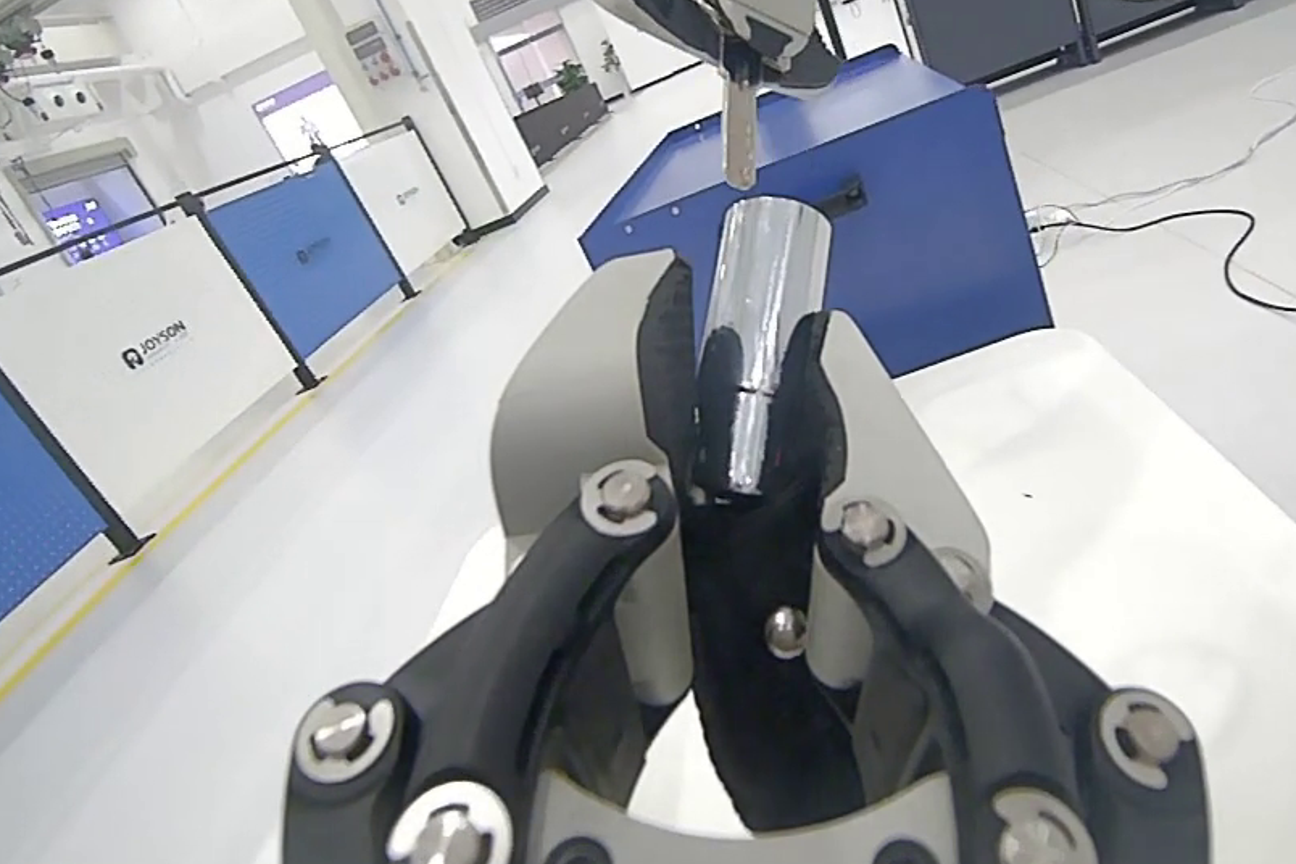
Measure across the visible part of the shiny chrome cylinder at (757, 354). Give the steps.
Actual span ≈ 4.7 cm
Endpoints: (738, 493), (780, 198)
Span in pixels = sqrt((780 - 738)^2 + (493 - 198)^2) = 298 px
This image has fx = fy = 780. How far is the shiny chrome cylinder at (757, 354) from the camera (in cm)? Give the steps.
Distance from the camera = focal length * actual span / span in pixels = 780 * 4.7 / 298 = 12.3 cm
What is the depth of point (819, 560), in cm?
9.0
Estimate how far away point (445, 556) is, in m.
2.045
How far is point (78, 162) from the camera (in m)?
5.350
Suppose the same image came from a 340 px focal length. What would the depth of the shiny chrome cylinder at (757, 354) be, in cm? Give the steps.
Distance from the camera = focal length * actual span / span in pixels = 340 * 4.7 / 298 = 5.4 cm
